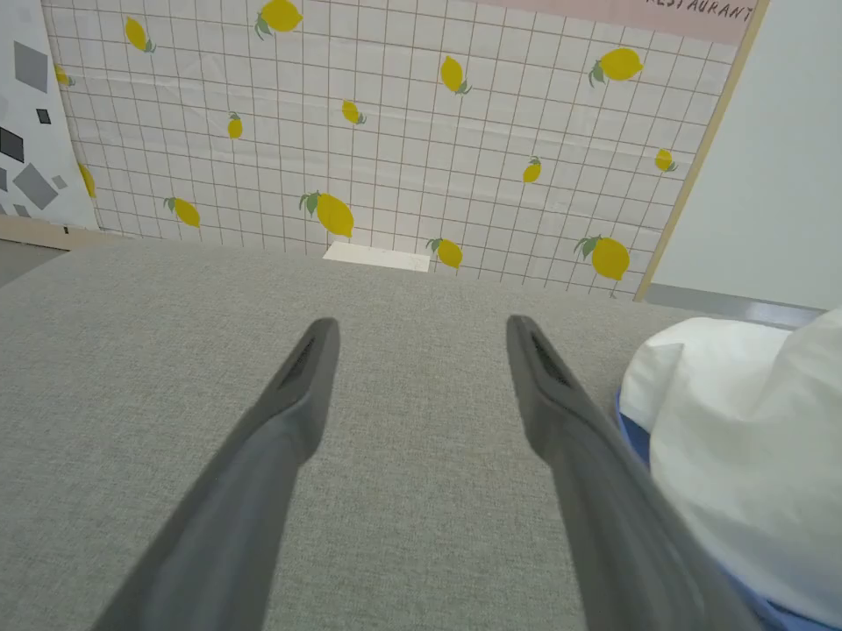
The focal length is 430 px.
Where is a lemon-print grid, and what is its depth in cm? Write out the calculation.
Pixel: (418, 185)
Edge pixels: (67, 88), (653, 163)
Apparent size = sqrt((653 - 67)^2 + (163 - 88)^2) = 591 px
Physical size: about 114.2 cm
Depth = focal length * physical size / apparent size = 430 * 114.2 / 591 = 83.1 cm
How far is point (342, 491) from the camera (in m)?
0.202
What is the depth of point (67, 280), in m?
0.346
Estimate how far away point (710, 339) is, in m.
0.230
